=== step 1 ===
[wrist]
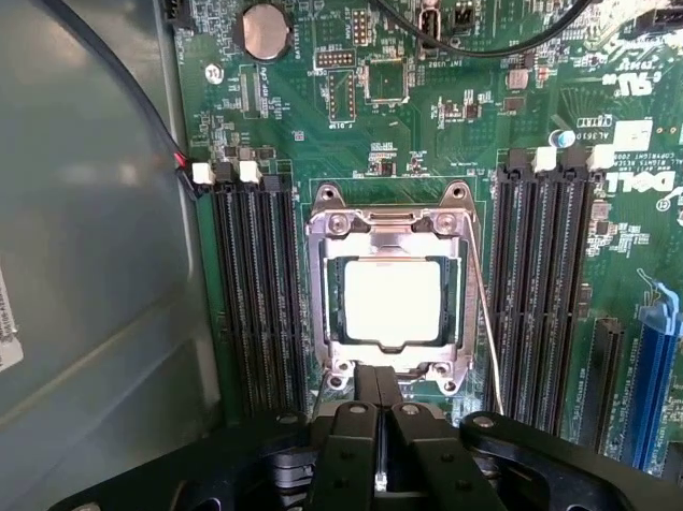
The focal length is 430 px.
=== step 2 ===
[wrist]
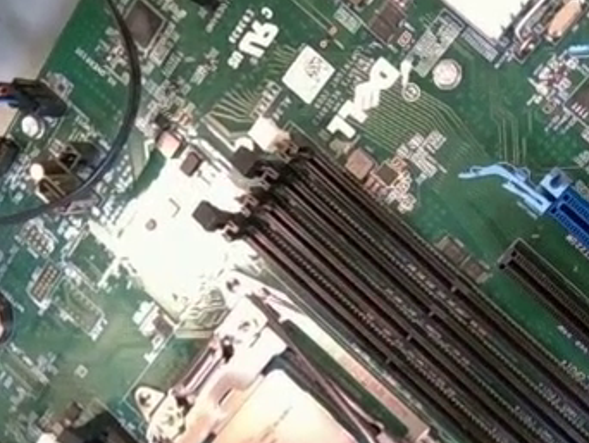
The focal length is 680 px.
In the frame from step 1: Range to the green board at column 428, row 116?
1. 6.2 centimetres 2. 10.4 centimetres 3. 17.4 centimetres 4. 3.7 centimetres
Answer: 3.
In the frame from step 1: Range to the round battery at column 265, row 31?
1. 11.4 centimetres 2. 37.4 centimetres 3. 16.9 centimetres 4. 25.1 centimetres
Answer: 3.
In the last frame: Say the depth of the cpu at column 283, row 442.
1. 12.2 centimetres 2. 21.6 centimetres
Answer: 2.
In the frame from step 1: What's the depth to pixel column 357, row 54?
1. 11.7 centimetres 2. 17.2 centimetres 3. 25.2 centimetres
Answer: 2.
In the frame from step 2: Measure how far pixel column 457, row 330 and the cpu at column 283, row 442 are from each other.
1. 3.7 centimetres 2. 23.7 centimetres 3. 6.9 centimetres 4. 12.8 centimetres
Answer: 3.
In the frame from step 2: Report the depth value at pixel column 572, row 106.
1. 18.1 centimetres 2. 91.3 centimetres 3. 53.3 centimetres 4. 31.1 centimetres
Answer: 1.
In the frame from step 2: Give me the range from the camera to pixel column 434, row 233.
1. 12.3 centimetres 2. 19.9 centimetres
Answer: 2.
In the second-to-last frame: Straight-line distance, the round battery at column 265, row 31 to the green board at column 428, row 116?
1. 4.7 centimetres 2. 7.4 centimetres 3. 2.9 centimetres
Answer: 2.
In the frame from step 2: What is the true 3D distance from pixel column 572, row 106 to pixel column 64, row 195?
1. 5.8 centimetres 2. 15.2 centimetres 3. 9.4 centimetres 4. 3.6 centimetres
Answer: 2.
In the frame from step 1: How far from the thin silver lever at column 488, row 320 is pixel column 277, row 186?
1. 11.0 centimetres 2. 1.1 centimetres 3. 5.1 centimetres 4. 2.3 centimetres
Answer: 1.
